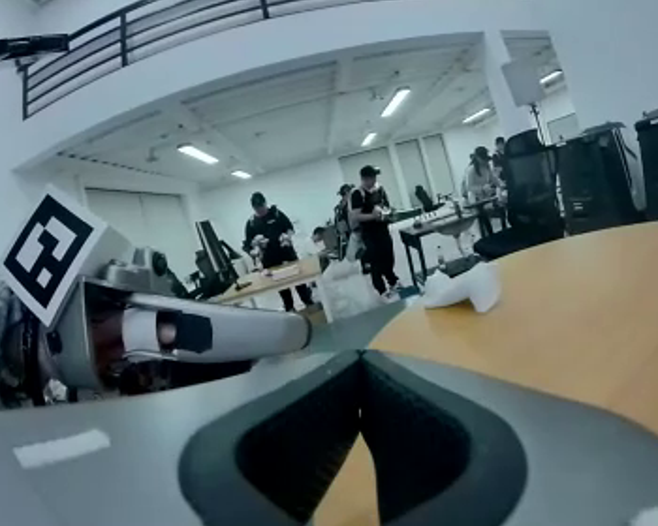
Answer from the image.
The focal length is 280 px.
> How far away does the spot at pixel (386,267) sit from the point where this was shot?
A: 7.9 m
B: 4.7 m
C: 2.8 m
C
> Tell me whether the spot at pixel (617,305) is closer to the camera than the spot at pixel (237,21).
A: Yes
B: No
A
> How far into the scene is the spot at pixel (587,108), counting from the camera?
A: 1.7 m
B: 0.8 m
A
